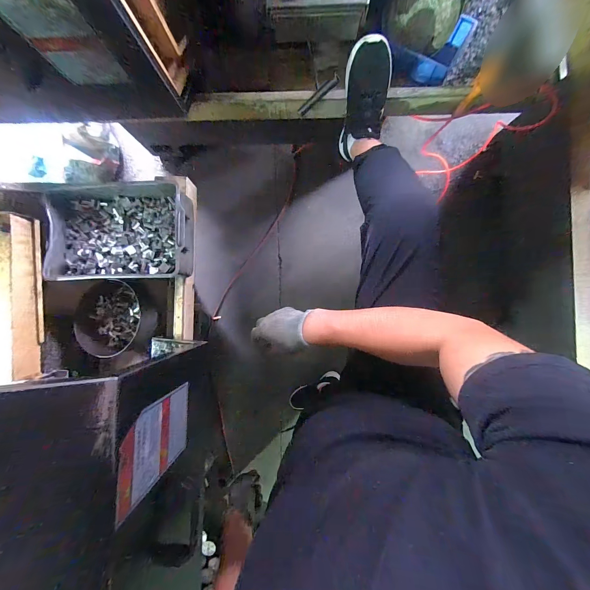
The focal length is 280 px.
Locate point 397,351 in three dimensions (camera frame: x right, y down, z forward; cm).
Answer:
(14.6, 8.0, 39.9)

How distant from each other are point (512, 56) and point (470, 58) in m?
0.179

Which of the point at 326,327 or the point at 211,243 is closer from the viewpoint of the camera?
the point at 326,327

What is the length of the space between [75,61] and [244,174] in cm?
97.8

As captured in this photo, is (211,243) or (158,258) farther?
(211,243)

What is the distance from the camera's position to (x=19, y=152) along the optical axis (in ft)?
4.386

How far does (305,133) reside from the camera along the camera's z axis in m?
1.349

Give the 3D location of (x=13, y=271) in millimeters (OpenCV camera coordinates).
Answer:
(-613, -51, 608)

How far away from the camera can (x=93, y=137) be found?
4.560ft

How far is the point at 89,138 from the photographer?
54.31 inches

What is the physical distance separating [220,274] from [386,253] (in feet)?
4.100

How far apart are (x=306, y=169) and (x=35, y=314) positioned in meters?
1.218

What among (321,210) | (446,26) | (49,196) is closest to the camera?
(49,196)

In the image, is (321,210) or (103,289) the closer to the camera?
(103,289)

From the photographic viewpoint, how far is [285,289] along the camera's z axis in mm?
1555

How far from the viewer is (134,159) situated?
1.578m

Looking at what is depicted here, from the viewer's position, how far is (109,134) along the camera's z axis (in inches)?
58.92

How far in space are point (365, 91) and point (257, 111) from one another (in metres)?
0.298

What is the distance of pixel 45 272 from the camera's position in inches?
26.46

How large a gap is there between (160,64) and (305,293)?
112.6 cm

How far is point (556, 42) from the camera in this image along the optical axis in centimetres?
79.1

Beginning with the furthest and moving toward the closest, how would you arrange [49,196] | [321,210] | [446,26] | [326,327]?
1. [321,210]
2. [446,26]
3. [49,196]
4. [326,327]

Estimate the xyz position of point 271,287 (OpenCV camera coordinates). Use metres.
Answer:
(-0.131, -0.042, 1.564)
